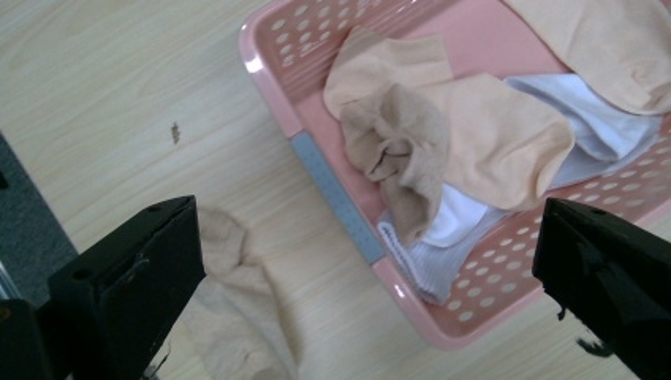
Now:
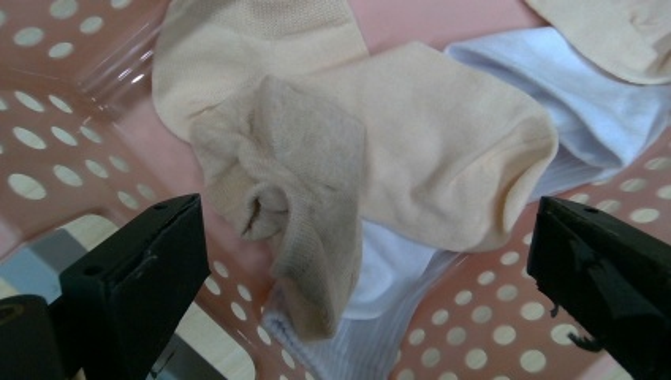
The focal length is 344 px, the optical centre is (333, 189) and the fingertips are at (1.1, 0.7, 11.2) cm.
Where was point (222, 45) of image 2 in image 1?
[369, 65]
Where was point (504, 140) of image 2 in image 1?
[539, 136]
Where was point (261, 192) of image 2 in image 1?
[391, 143]
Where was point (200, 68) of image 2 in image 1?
[354, 77]
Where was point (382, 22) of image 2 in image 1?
[463, 62]
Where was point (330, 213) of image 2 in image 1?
[431, 159]
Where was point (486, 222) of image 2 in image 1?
[524, 191]
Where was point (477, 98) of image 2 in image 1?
[522, 108]
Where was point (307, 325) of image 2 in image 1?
[411, 222]
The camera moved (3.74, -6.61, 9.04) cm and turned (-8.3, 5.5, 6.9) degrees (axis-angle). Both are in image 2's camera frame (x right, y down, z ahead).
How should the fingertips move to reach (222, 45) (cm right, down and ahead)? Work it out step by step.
In image 1: (369, 65)
Lens distortion: small
Without the rotation = (369, 65) rotated by (8.3, -5.5, -6.9) degrees = (318, 4)
Disparity in x = 318 − 222 = 96 px
Pixels from centre = 318 − 333 = -15 px
Depth = (focal length × move right − pixels from centre × move ahead) ÷ disparity = (344 × 3.74 − (-15) × 9.04) ÷ 96 = (1286.56 − (-135.6)) ÷ 96 = 1422.16 ÷ 96 = 14.8 cm
Right of the camera = (x − centre x) × depth ÷ focal length = (222 − 333) × 14.8 ÷ 344 = -4.8 cm
Down from the camera = (y − centre y) × depth ÷ focal length = (45 − 189) × 14.8 ÷ 344 = -6.2 cm
Offset = (right, down, depth) − fingertips = (-4.8, -6.2, 14.8) − (1.1, 0.7, 11.2) = (-5.9, -6.9, 3.6) cm
Is that point where the fingertips would close? no
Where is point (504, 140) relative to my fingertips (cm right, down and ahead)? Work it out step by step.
In image 1: (539, 136)
Lens distortion: small
Without the rotation = (539, 136) rotated by (8.3, -5.5, -6.9) degrees = (493, 65)
Disparity in y = 65 − 140 = -75 px
Pixels from centre = 65 − 189 = -124 px
Depth = (focal length × move down − pixels from centre × move ahead) ÷ disparity = (344 × (-6.61) − (-124) × 9.04) ÷ (-75) = (-2273.84 − (-1120.96)) ÷ (-75) = -1152.88 ÷ (-75) = 15.4 cm
Right of the camera = (x − centre x) × depth ÷ focal length = (504 − 333) × 15.4 ÷ 344 = 7.7 cm
Down from the camera = (y − centre y) × depth ÷ focal length = (140 − 189) × 15.4 ÷ 344 = -2.2 cm
Offset = (right, down, depth) − fingertips = (7.7, -2.2, 15.4) − (1.1, 0.7, 11.2) = (6.6, -2.9, 4.2) cm
Is that point where the fingertips would close? no
